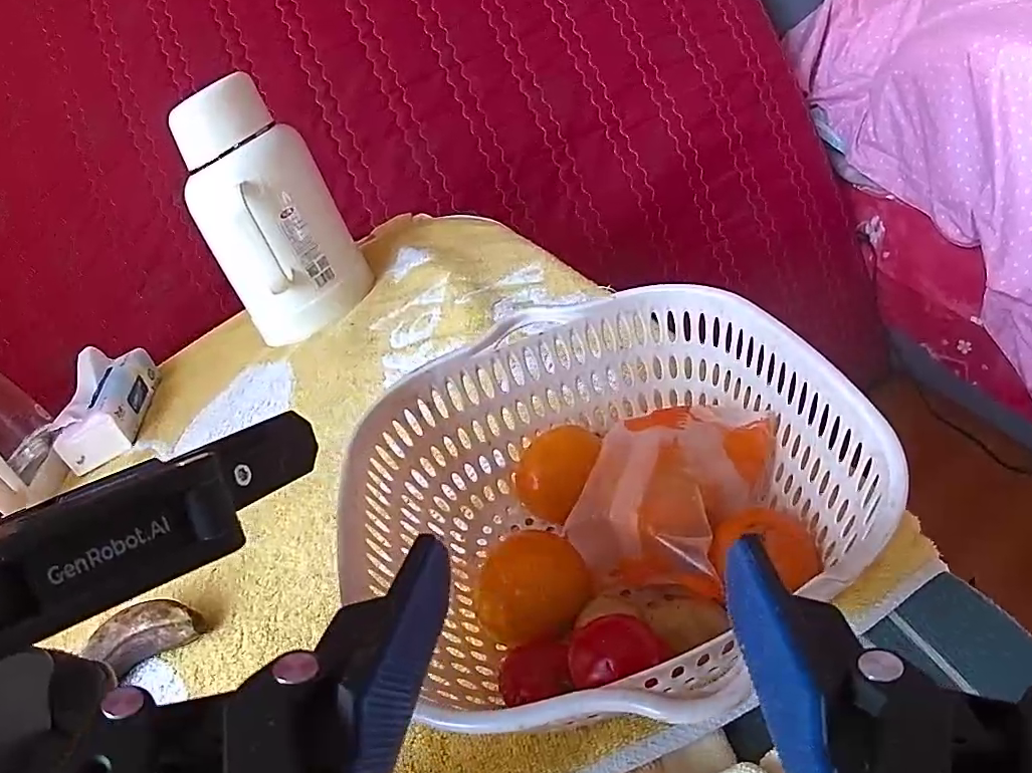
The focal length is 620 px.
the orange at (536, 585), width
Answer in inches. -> 1.6 in
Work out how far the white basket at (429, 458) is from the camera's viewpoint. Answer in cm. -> 25.0 cm
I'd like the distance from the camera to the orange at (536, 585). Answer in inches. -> 7.6 in
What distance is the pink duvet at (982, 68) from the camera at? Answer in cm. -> 69.6 cm
